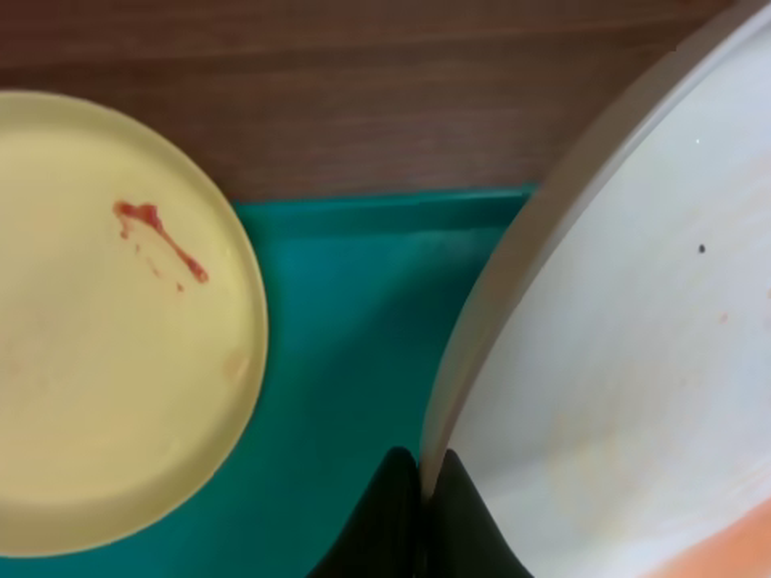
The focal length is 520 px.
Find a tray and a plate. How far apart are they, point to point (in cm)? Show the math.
Tray: pixel (371, 262), depth: about 25.1 cm
Plate: pixel (85, 310), depth: about 23.0 cm
Difference across the image: about 12.7 cm
Depth difference = 25.1 - 23.0 = 2.1 cm
Total distance = sqrt(difference across the image^2 + depth difference^2) = sqrt(12.7^2 + 2.1^2) = 12.9 cm
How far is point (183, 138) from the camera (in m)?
0.250
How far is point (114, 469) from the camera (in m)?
0.230
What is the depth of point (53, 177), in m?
0.223
